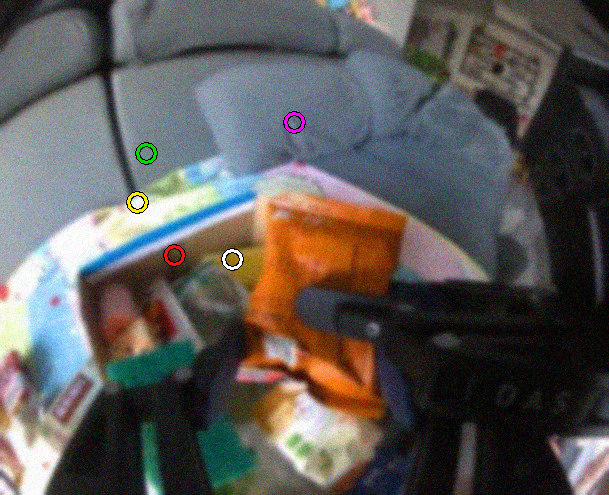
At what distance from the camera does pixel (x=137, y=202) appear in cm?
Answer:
42.5
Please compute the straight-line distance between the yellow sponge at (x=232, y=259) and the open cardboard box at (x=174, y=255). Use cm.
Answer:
7.6
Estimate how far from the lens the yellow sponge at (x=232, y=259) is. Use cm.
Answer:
32.2
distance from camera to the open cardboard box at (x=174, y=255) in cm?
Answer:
28.1
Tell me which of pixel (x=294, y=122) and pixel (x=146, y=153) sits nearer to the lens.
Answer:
pixel (x=146, y=153)
